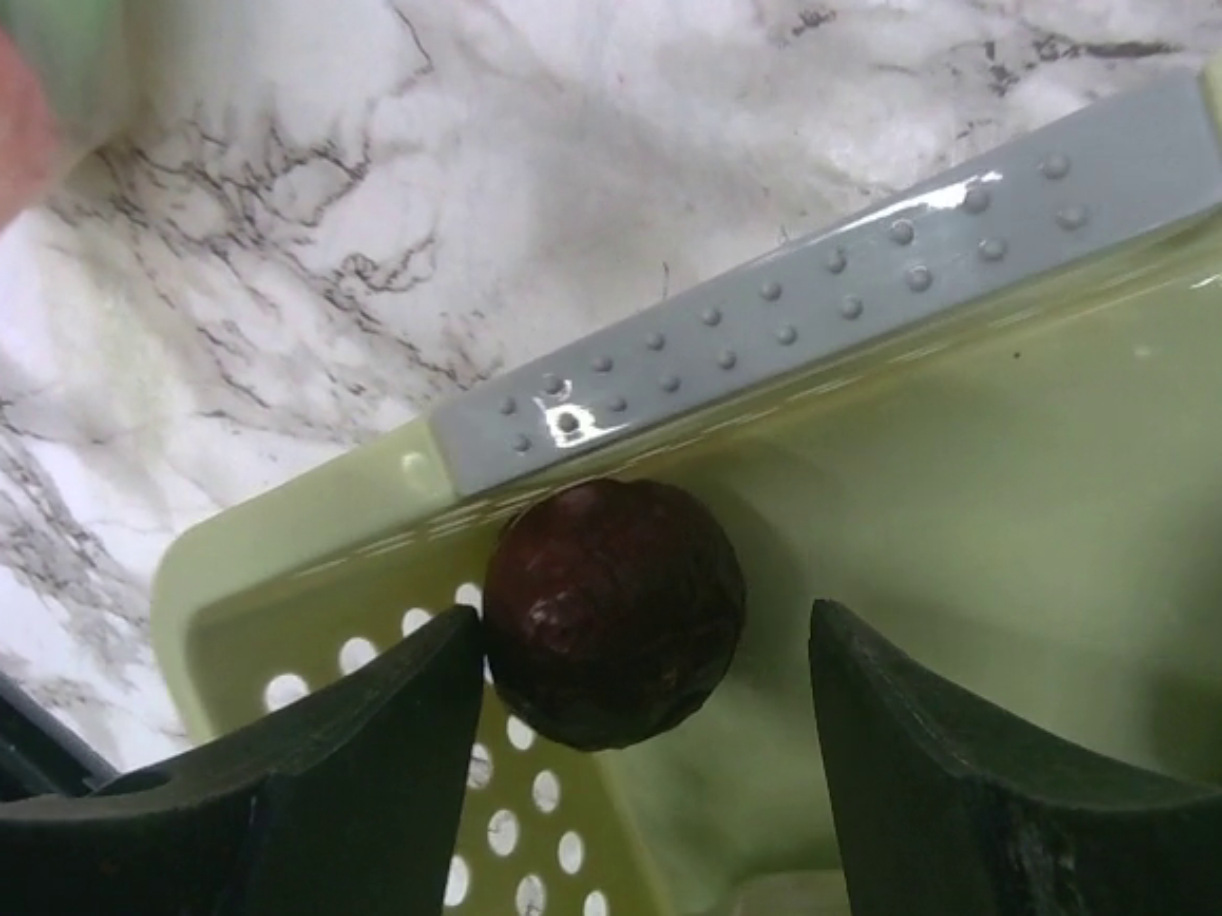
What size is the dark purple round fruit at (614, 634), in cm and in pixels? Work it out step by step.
True span ≈ 4.2 cm
Opposite edges: (614, 480), (614, 748)
Apparent span = 748 − 480 = 268 px
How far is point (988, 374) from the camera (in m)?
0.145
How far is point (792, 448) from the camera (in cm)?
16.1
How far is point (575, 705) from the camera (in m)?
0.123
